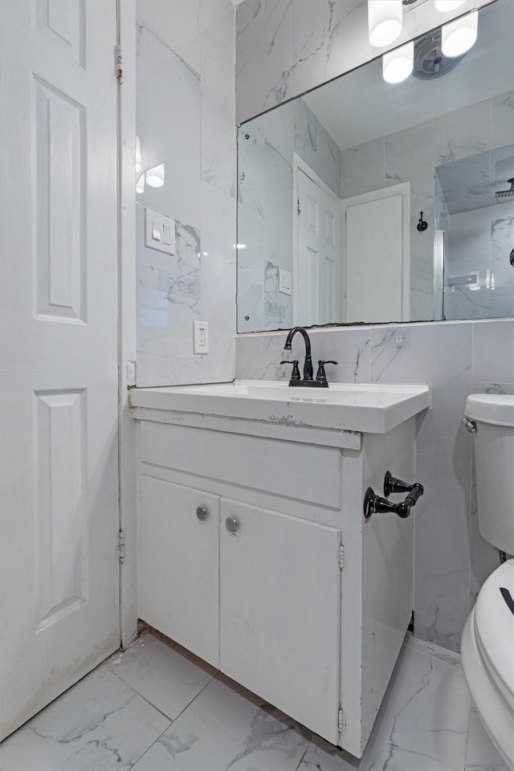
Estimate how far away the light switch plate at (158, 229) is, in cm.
126.2
